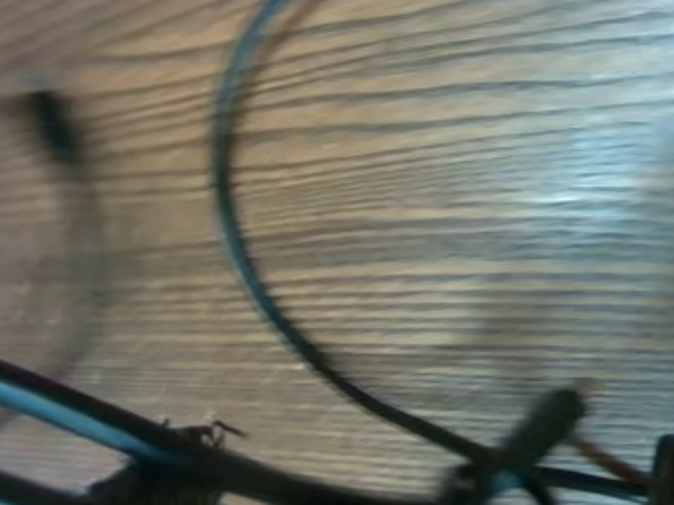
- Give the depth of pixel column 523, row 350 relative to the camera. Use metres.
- 0.177 m
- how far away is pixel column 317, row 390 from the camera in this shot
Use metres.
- 0.213 m
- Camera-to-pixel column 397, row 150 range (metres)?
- 0.190 m
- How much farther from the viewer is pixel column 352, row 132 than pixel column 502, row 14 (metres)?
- 0.027 m
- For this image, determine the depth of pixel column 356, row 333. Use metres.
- 0.204 m
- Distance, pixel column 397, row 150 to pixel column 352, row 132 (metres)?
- 0.016 m
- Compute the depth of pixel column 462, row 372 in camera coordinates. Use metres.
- 0.187 m
